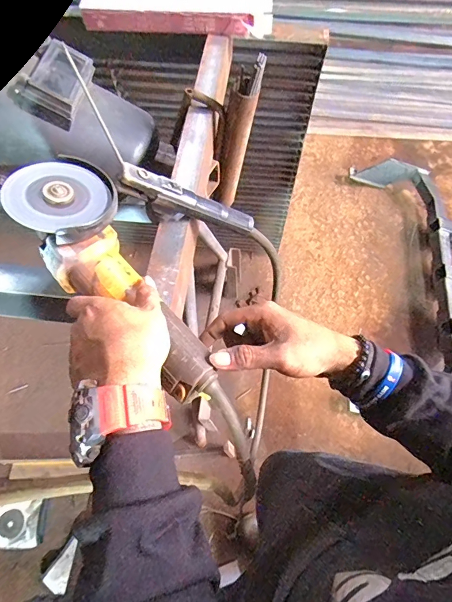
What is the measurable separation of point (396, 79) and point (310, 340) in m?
2.34

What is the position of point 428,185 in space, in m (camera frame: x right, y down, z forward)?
(0.916, -0.526, 1.765)

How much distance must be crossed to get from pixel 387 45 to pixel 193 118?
226.8 cm

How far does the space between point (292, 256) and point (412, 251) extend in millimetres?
530

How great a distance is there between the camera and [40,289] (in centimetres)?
44.4

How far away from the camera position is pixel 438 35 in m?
2.25

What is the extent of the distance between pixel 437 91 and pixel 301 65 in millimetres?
1738

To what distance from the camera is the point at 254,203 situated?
127.7 centimetres

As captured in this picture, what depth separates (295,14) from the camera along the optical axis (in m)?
2.27

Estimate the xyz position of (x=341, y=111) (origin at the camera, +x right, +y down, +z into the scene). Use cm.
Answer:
(61.2, -100.5, 205.8)

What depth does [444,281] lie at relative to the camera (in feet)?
5.01

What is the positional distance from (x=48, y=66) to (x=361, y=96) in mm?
1979

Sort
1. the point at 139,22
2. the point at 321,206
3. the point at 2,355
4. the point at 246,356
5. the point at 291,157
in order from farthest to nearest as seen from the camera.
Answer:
the point at 321,206 → the point at 2,355 → the point at 291,157 → the point at 139,22 → the point at 246,356

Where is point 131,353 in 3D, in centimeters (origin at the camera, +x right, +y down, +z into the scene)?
(-6.6, 3.7, 27.2)

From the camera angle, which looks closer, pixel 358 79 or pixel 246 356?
pixel 246 356

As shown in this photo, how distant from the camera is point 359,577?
25.8 centimetres

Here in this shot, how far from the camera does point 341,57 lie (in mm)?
2221

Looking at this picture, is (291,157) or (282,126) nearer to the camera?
(282,126)

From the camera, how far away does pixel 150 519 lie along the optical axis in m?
0.21

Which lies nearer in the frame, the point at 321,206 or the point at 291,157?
the point at 291,157

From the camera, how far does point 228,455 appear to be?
4.200 ft

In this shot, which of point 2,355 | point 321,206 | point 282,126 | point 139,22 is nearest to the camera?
point 139,22

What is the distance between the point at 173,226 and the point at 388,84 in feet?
7.14
